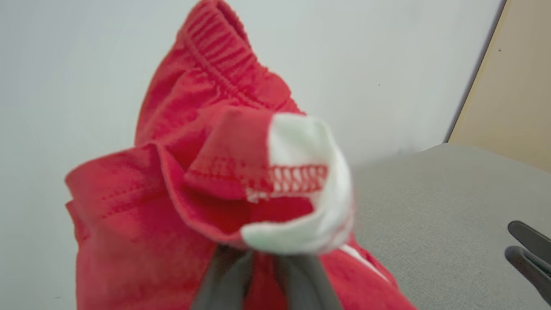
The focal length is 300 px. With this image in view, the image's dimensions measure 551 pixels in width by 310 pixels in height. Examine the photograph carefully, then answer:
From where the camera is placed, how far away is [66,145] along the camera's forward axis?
408mm

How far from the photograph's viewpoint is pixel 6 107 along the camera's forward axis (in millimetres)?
345

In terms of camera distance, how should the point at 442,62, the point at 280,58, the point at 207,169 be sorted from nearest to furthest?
1. the point at 207,169
2. the point at 280,58
3. the point at 442,62

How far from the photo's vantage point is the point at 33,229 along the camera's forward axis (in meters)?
0.409

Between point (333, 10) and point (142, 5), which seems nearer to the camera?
point (142, 5)

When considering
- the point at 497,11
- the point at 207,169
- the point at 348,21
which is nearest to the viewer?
the point at 207,169

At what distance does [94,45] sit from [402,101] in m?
0.989

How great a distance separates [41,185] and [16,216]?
0.189ft

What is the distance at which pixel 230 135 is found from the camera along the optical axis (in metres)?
0.087

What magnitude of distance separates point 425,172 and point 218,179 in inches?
32.72

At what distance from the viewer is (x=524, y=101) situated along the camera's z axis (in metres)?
1.363

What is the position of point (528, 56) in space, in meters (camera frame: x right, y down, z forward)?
(1.088, -0.422, 1.327)

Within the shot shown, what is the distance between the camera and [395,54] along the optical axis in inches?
37.15

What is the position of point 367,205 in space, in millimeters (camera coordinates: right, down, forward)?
(193, 108, 629)

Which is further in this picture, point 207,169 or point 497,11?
point 497,11

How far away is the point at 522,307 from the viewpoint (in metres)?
0.432

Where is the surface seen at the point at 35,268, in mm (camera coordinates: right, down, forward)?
(-388, 182, 427)

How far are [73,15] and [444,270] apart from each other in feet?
2.172

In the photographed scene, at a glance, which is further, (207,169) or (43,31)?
(43,31)

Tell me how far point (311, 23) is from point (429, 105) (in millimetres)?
853

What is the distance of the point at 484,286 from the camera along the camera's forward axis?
460 mm

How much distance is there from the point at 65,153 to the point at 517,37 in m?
1.718

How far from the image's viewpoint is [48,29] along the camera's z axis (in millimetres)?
353
